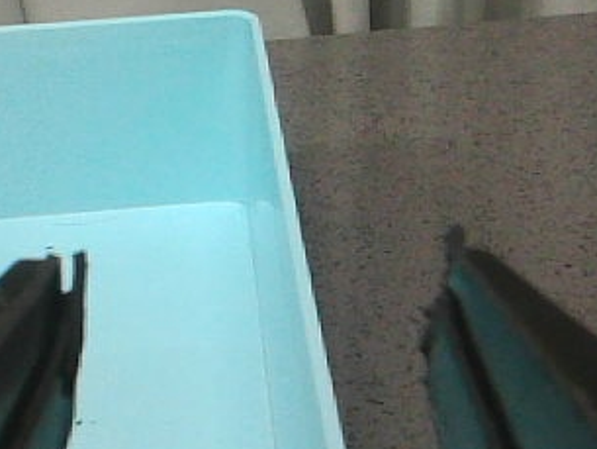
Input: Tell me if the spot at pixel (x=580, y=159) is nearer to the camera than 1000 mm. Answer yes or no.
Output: Yes
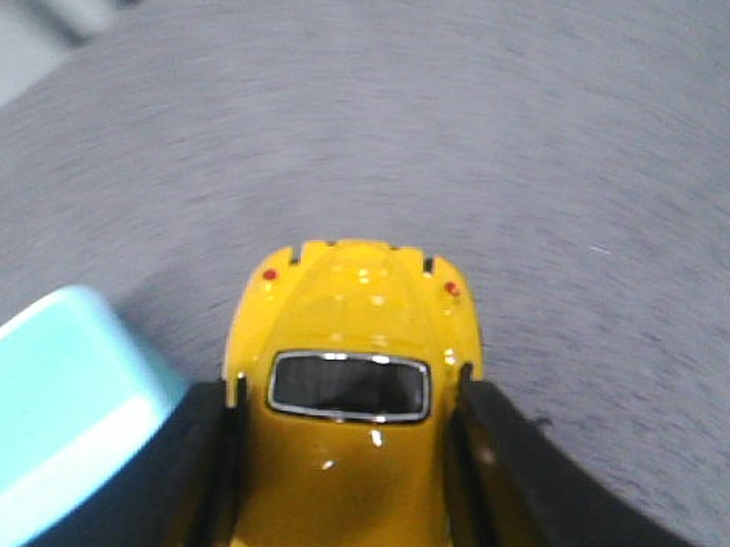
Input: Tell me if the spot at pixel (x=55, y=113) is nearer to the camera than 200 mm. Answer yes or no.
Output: No
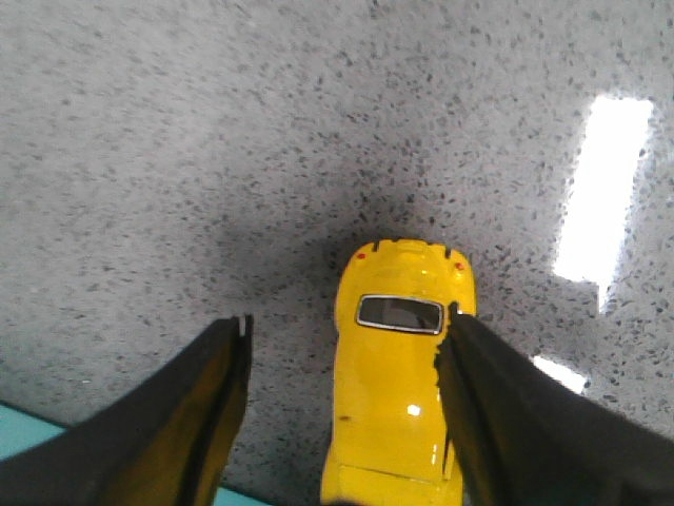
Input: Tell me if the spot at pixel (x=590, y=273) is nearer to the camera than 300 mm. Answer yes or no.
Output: Yes
